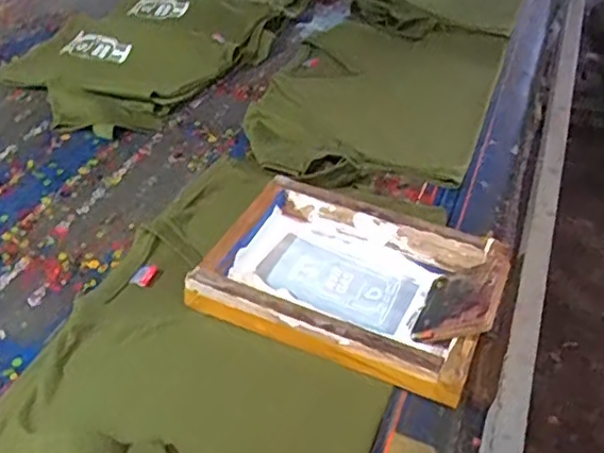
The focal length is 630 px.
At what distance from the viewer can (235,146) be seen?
0.95 metres

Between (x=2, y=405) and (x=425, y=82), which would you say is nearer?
(x=2, y=405)

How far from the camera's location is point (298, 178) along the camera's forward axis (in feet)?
2.79

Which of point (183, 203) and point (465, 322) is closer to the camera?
point (465, 322)

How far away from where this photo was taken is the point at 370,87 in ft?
4.61

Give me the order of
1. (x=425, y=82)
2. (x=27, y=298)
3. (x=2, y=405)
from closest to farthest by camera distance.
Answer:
(x=2, y=405)
(x=27, y=298)
(x=425, y=82)

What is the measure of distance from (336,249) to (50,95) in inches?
21.37

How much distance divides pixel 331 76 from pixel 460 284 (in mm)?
625

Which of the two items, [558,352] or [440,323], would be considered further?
[558,352]

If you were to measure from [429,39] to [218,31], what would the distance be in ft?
1.48

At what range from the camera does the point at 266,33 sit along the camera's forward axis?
3.936ft

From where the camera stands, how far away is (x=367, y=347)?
0.64 metres

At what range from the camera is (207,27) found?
1197mm

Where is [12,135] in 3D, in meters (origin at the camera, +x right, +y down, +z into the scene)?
(-0.436, -0.137, 0.954)

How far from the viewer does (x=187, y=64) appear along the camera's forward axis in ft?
3.72

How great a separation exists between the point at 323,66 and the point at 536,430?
1.09m

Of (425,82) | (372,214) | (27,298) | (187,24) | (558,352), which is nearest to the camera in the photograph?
(27,298)

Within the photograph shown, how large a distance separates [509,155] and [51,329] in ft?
2.35

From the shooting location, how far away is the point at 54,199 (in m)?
0.85

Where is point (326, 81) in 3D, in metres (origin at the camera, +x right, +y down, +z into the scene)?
(0.047, -0.275, 1.199)

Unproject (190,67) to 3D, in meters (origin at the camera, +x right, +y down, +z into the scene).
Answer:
(-0.198, -0.283, 1.127)

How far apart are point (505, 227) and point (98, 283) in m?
0.56

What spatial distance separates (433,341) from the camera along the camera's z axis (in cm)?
66.1
